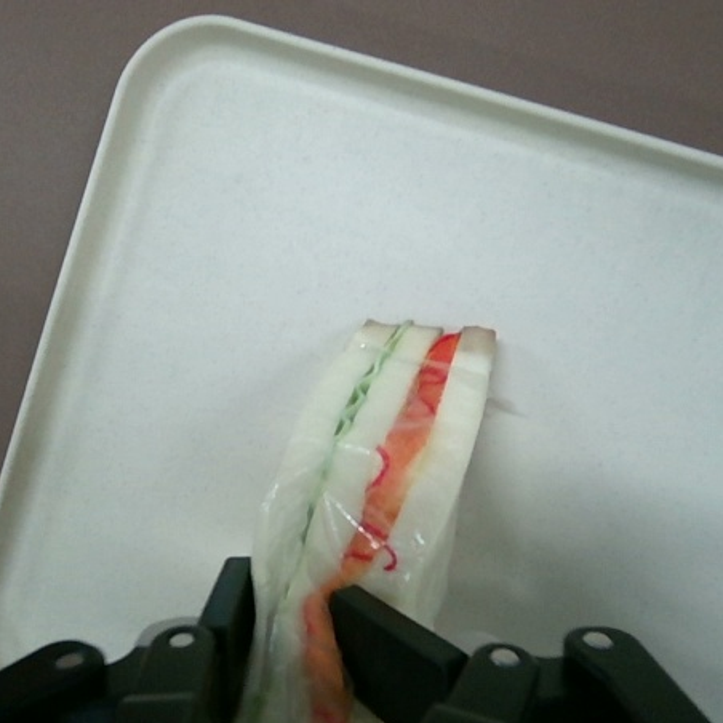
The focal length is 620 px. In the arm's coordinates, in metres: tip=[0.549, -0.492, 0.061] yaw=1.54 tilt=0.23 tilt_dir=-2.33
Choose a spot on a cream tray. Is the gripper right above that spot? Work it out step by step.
Cream tray: at (667, 319)
Going straight down, the gripper lands at: (303, 590)
Gap right in the image: about 0.108 m
Gap up in the image: about 0.074 m
Image right, in the arm's axes = (cos(yaw), sin(yaw)) = (cos(1.54), sin(1.54)) = (0.031, 1.000)
Image up, in the arm's axes = (-sin(yaw), cos(yaw)) = (-1.000, 0.031)
Move = gap right * image right + gap up * image up = 0.108 * (0.031, 1.000) + 0.074 * (-1.000, 0.031) = (-0.071, 0.110) m
Target = tip + move = (0.549, -0.492) + (-0.071, 0.110) = (0.478, -0.382) m
Distance to move = sqrt((-0.071)^2 + 0.110^2) = 0.131 m
Lined up (within 0.02 m)? 0.131 >= 0.02, so no
